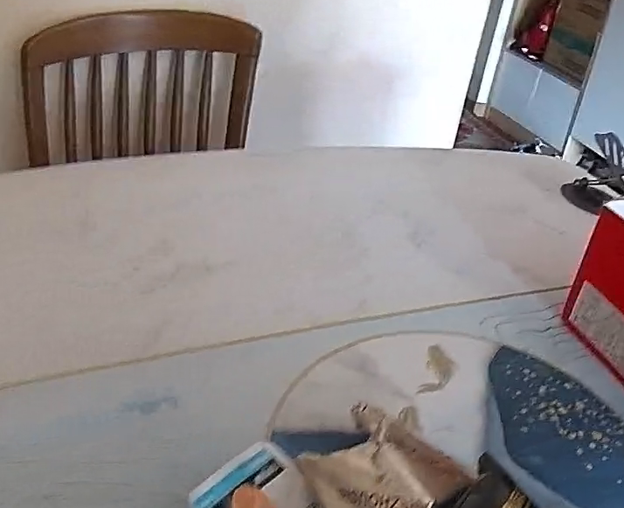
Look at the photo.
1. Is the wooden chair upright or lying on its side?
Upright
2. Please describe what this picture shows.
The picture shows a pale table with a brown packet, a white-and-blue item and a red box on it, and a wooden chair standing behind it against a light wall.
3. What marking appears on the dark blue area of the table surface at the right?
The dark blue area is scattered with small pale and golden flecks.
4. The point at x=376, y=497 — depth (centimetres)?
28.5 cm
